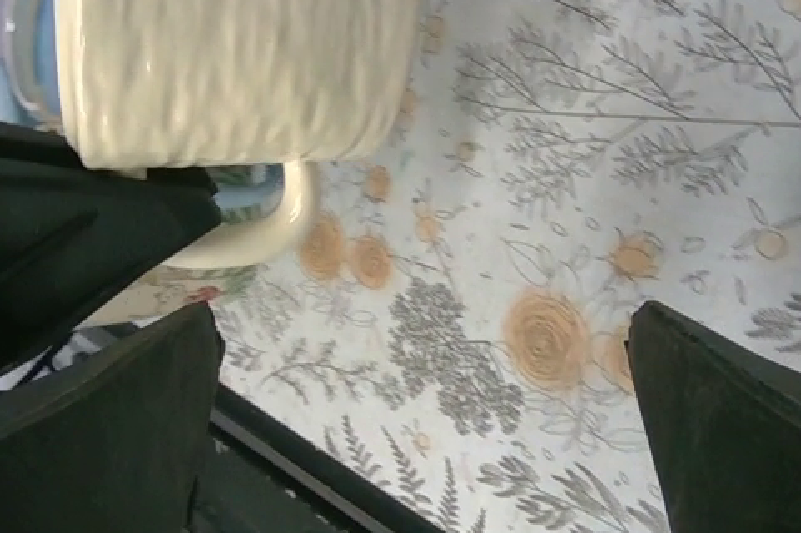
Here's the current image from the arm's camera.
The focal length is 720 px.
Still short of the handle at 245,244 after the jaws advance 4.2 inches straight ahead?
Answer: No
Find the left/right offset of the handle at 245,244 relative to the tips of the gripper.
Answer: Left by 2.3 inches
